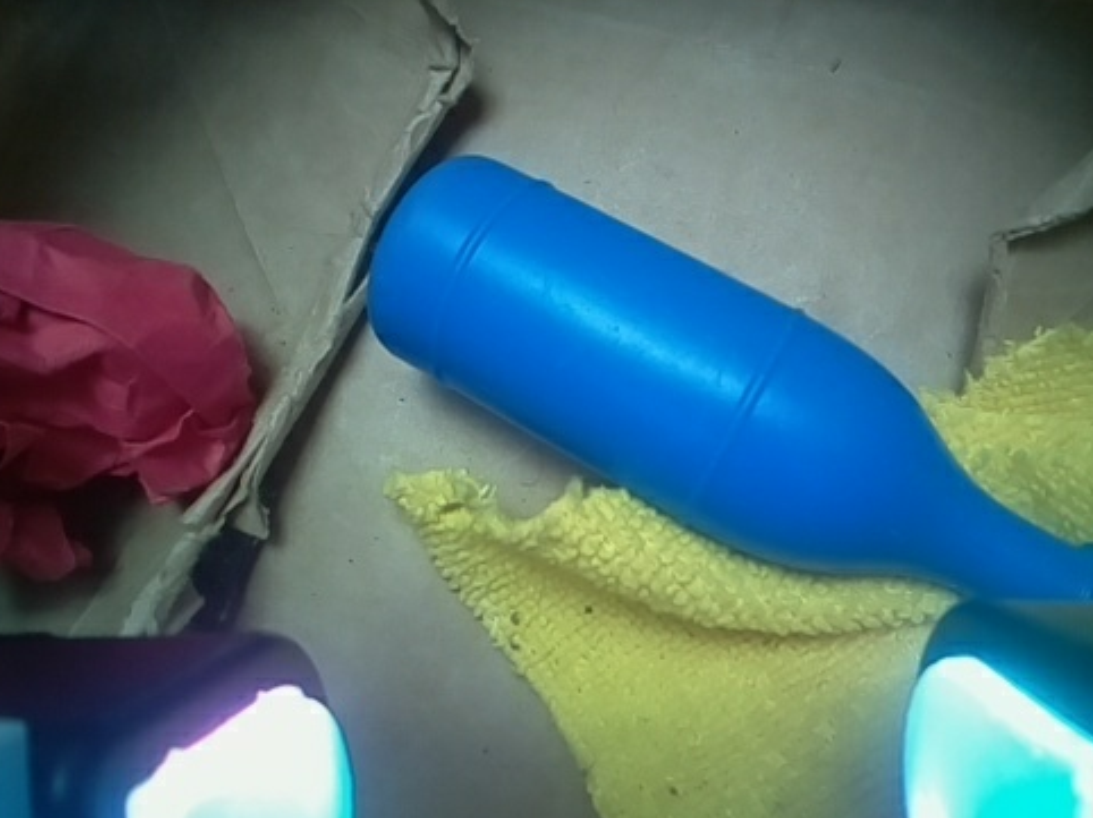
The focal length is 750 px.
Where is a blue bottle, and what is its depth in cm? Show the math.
Position in the image: (692, 388)
Endpoints: (699, 529), (816, 324)
Span in the image = √((816 − 699)² + (529 − 324)²) = 236 px
Actual span ≈ 3.3 cm
Depth = focal length × actual span ÷ span in the image = 750 × 3.3 ÷ 236 = 10.5 cm
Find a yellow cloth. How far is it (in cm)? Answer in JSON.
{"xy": [722, 689], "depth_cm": 11.2}
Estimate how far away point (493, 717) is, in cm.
12.2
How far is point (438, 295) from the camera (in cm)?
10.5
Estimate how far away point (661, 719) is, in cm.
11.3
